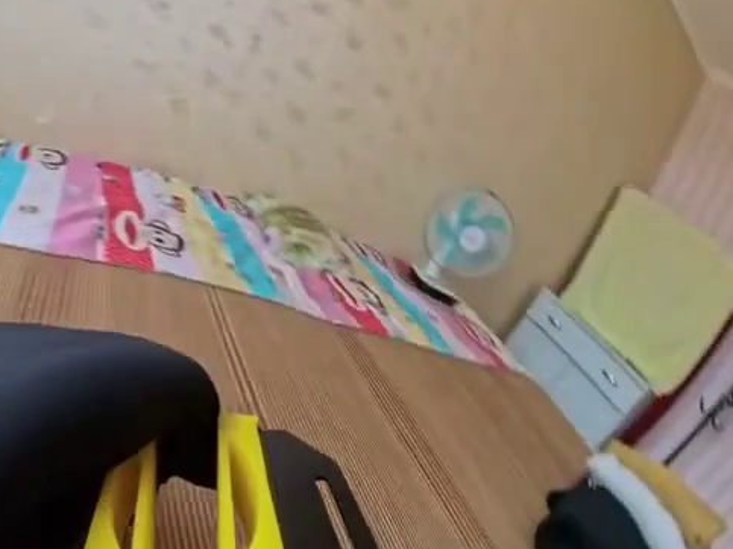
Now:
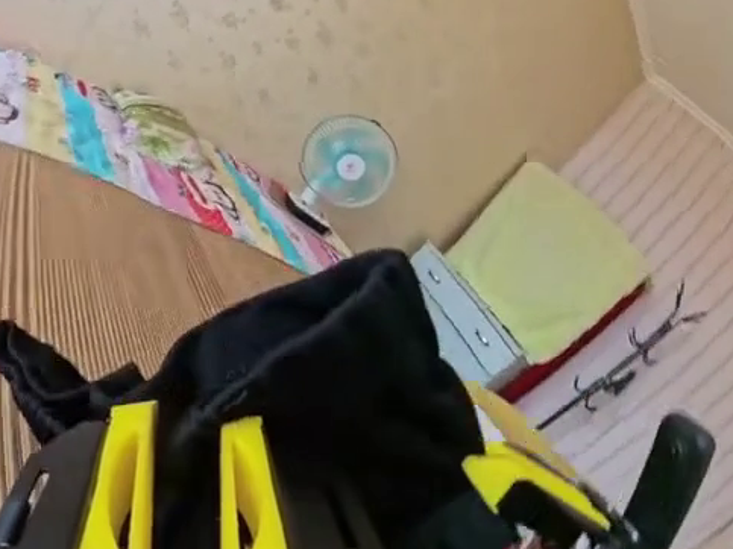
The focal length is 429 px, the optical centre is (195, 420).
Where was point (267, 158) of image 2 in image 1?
[388, 238]
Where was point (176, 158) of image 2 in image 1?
[320, 261]
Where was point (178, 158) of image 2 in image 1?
[321, 261]
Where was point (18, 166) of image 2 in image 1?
[211, 301]
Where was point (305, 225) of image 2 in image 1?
[435, 300]
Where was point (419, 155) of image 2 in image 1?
[524, 207]
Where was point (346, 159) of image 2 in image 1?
[467, 232]
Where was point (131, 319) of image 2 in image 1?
[346, 443]
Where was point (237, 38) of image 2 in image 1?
[346, 130]
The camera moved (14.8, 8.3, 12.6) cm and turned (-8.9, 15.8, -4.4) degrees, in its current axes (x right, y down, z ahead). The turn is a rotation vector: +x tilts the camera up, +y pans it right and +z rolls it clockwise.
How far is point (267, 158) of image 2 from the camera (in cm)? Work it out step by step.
In image 1: (388, 238)
Lens distortion: too large to triangulate
Depth by eye ≈ 161.7 cm
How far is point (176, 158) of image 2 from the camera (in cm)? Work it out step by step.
In image 1: (320, 261)
Lens distortion: too large to triangulate
Depth by eye ≈ 112.0 cm
